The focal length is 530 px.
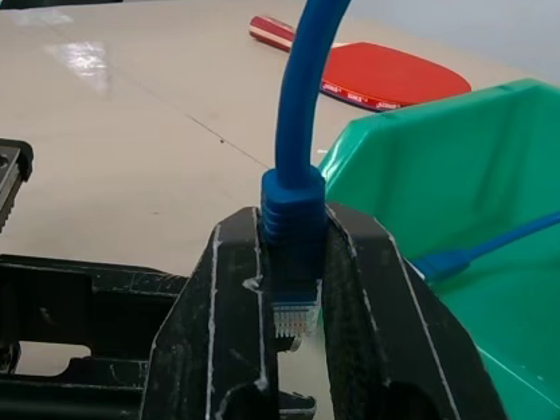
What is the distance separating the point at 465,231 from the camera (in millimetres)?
250

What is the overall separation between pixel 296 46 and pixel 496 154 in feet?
0.643

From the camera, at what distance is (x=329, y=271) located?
0.282ft

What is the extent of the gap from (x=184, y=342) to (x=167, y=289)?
2.72 inches

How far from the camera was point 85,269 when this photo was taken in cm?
12.8

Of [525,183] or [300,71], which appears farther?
[525,183]

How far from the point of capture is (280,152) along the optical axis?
0.081 meters

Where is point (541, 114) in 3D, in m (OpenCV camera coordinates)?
(0.123, -0.045, 0.256)

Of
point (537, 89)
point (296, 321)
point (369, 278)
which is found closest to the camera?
point (369, 278)

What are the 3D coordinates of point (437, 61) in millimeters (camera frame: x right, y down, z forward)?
(177, -169, 599)

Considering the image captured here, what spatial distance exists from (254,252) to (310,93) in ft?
0.080

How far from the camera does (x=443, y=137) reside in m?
0.213

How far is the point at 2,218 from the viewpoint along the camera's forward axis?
131mm

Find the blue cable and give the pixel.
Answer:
(317, 73)

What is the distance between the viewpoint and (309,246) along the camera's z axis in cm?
8.8

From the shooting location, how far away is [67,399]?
103 millimetres

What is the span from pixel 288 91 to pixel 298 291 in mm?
36

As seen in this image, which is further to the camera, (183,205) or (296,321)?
(183,205)
